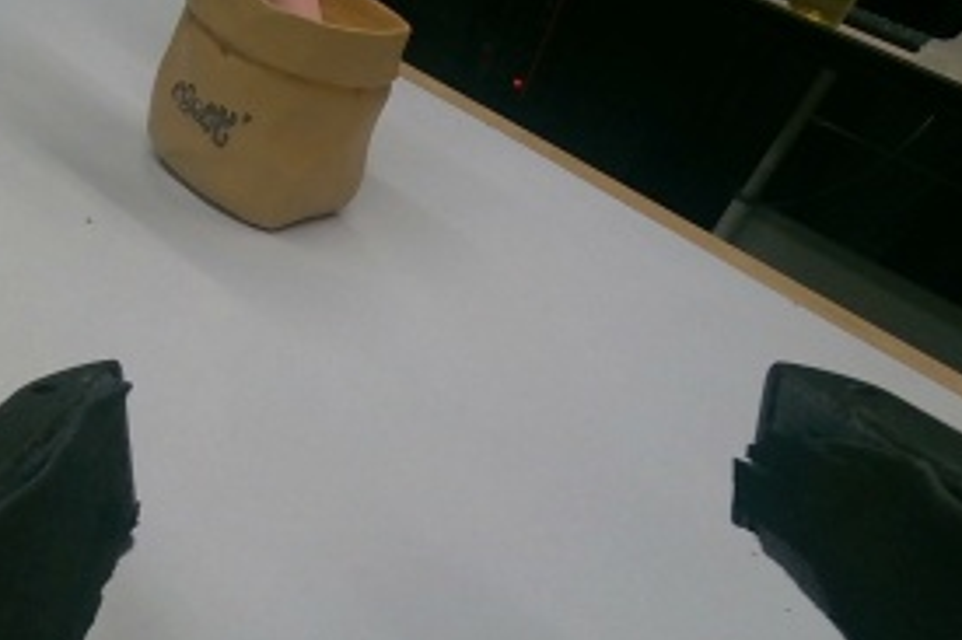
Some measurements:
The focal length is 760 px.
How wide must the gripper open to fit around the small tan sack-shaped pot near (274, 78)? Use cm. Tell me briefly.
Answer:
To grasp the small tan sack-shaped pot near (274, 78), the gripper must open about 7.7 centimetres.
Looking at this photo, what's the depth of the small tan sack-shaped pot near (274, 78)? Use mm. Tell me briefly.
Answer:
The camera sees the small tan sack-shaped pot near (274, 78) at a depth of 248 millimetres.
